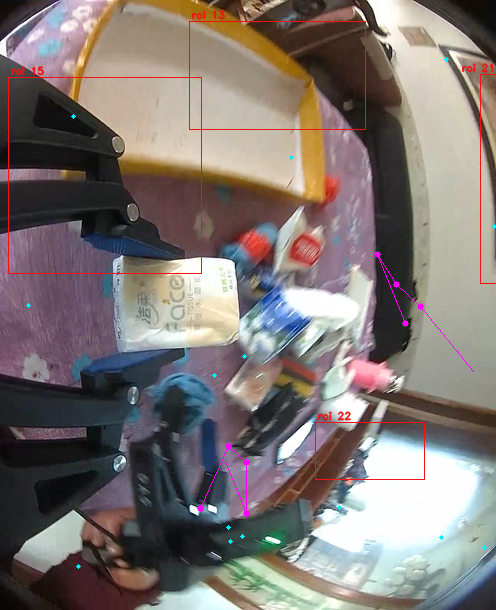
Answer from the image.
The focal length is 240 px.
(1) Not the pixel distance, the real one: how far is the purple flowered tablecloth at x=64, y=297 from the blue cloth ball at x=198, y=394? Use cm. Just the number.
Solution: 13
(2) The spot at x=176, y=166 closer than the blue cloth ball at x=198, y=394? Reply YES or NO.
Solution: YES
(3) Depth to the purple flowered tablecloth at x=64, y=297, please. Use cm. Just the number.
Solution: 14
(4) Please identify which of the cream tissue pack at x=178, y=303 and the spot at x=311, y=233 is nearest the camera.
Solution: cream tissue pack at x=178, y=303
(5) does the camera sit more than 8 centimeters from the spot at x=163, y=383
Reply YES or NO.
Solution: YES
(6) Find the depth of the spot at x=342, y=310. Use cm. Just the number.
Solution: 26
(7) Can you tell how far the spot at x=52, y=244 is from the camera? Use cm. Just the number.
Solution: 12
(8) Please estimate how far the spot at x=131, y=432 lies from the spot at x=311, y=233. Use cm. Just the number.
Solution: 30
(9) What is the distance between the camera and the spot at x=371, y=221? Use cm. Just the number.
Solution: 64
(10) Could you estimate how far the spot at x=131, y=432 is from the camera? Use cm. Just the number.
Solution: 19
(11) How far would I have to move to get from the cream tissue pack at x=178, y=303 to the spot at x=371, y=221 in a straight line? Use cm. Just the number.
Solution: 75
